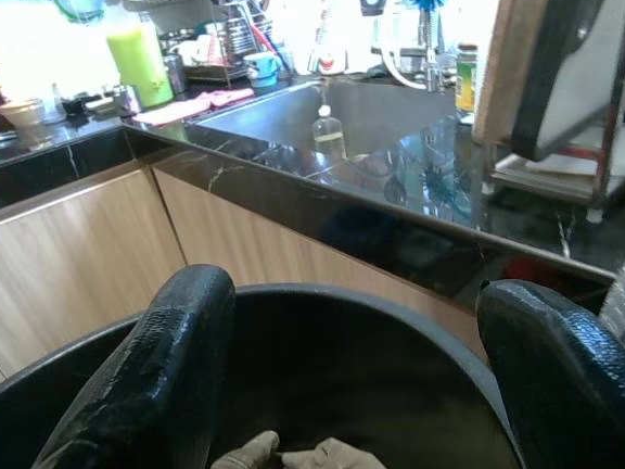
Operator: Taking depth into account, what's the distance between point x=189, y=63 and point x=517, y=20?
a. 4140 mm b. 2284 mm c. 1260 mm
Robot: c. 1260 mm
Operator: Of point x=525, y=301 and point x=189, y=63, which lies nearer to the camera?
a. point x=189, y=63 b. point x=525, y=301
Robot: b. point x=525, y=301
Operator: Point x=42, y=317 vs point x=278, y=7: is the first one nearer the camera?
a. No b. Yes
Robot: b. Yes
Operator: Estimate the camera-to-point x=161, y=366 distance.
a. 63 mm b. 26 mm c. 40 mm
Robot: a. 63 mm
